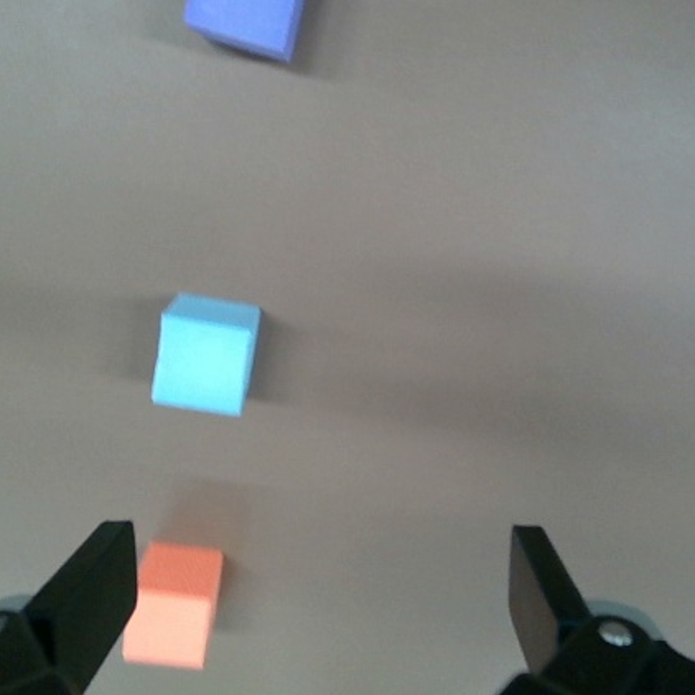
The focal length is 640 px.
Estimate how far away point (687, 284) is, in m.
0.497
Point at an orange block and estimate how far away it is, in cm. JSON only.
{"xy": [178, 577], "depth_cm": 49.5}
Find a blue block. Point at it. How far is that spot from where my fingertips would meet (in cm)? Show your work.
Where the fingertips would meet: pixel (329, 539), depth ≈ 16.4 cm
Blue block: pixel (208, 336), depth ≈ 42.1 cm
Forward = object depth − fingertip depth = 42.1 − 16.4 = 25.7 cm
Right of the fingertips ≈ -9.7 cm
Down from the fingertips ≈ -4.0 cm
Distance = √(forward² + right² + down²) = √(25.7² + (-9.7)² + (-4.0)²) = 27.8 cm
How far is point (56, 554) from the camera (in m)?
0.524
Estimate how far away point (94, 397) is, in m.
0.489
